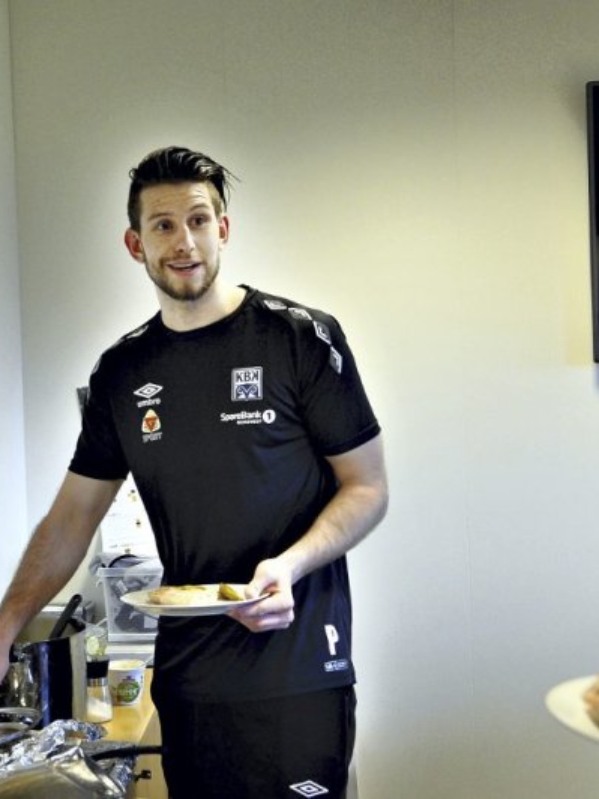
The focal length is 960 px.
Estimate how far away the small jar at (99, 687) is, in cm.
215.0
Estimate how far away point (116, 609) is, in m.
2.520
